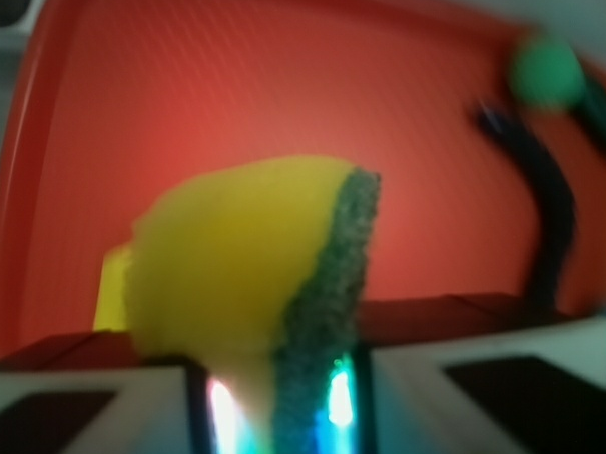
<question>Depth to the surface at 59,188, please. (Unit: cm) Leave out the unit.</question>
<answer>17.5</answer>
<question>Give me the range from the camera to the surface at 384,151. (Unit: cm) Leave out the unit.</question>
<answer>18.8</answer>
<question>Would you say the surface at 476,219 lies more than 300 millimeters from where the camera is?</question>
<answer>Nope</answer>
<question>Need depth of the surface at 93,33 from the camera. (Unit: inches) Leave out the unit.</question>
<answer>6.8</answer>
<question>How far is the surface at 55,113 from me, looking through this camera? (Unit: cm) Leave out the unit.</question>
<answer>17.2</answer>
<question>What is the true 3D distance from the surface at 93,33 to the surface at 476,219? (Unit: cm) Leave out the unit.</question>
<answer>24.5</answer>
